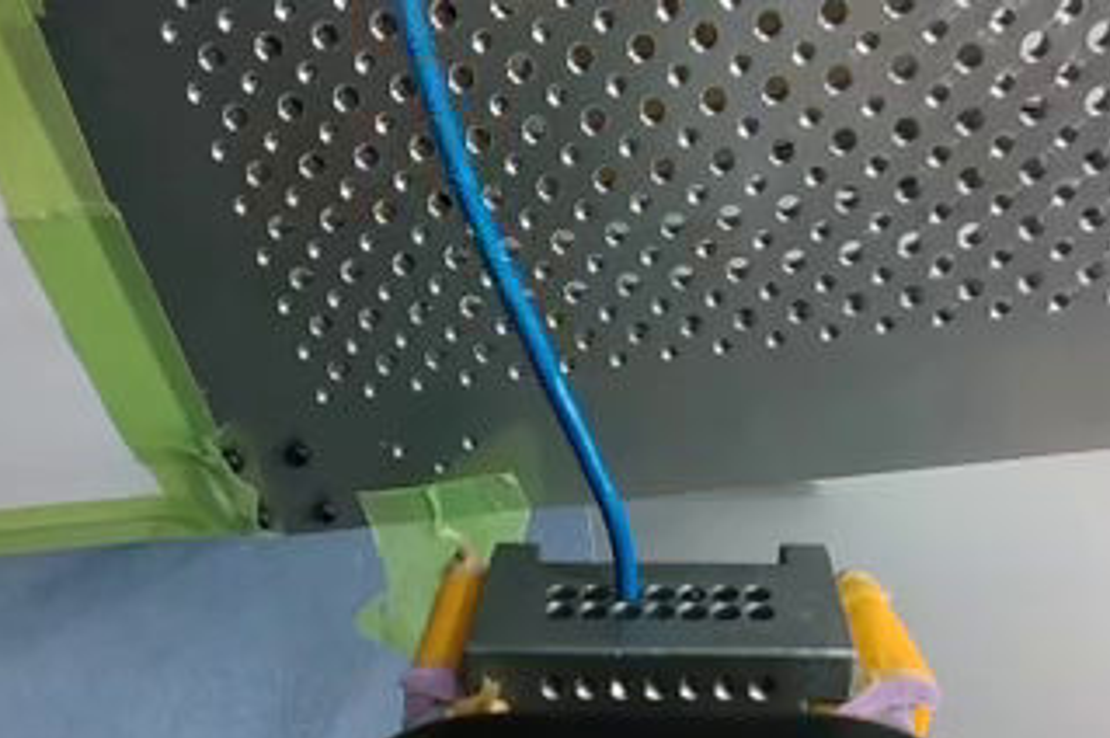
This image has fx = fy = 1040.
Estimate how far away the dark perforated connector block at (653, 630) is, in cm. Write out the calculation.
Actual span ≈ 4.0 cm
Edges: (471, 630), (847, 630)
Span in the image = 847 - 471 = 376 px
Depth = focal length * actual span / span in the image = 1040 * 4.0 / 376 = 11.1 cm
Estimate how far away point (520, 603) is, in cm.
11.6
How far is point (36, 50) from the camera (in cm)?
34.9
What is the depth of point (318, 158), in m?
0.368
